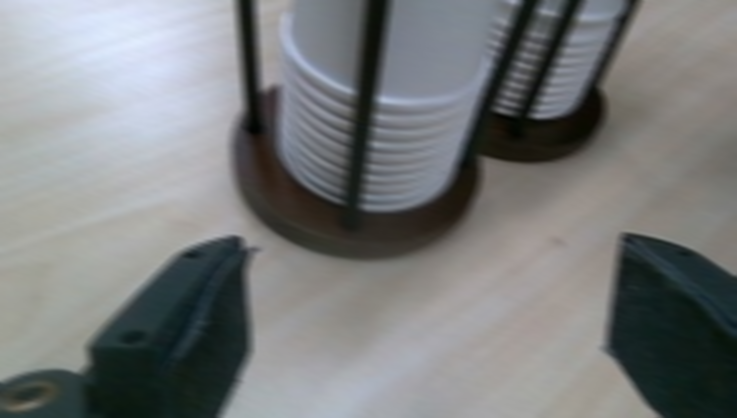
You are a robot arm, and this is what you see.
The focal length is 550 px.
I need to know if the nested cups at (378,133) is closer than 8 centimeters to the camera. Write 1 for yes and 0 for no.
0
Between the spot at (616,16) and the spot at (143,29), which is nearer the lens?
spot at (616,16)
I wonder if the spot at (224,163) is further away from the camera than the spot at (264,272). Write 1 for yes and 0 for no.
1
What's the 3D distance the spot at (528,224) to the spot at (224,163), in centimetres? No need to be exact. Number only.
13
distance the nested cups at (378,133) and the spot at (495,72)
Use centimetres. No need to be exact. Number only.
6
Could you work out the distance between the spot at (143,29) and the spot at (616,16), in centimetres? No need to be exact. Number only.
23
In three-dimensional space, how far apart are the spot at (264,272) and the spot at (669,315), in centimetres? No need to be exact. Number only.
15
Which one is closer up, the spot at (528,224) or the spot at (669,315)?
spot at (669,315)
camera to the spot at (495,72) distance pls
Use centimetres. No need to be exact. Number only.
21
